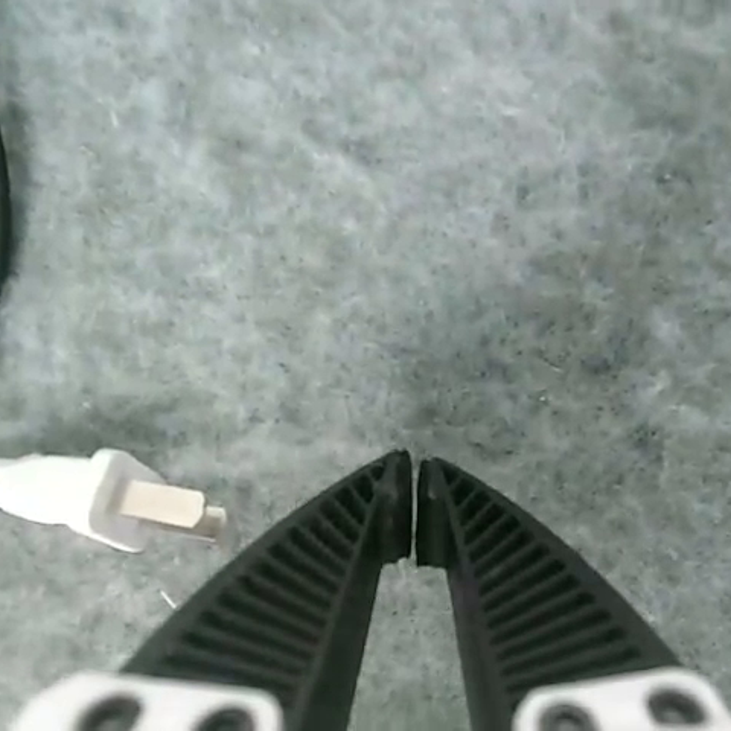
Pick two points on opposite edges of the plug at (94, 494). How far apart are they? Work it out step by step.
True size ≈ 1.4 cm
Opposite edges: (83, 533), (109, 450)
Apparent size = √((109 − 83)² + (533 − 450)²) = 87 px
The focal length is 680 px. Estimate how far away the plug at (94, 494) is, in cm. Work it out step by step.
Depth = focal length × true size ÷ apparent size = 680 × 1.4 ÷ 87 = 10.9 cm
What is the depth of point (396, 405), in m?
0.136
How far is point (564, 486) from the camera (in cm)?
13.9
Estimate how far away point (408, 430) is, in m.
0.137
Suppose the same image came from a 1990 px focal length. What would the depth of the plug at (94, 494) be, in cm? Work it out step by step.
Depth = focal length × true size ÷ apparent size = 1990 × 1.4 ÷ 87 = 32.0 cm
